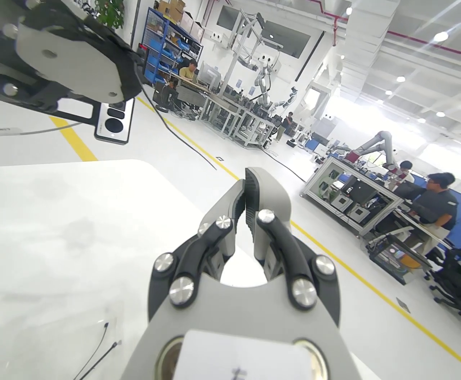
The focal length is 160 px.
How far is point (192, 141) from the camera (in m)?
2.761
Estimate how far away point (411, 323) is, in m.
1.574
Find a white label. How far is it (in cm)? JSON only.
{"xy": [209, 355], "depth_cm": 4.2}
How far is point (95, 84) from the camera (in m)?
0.112
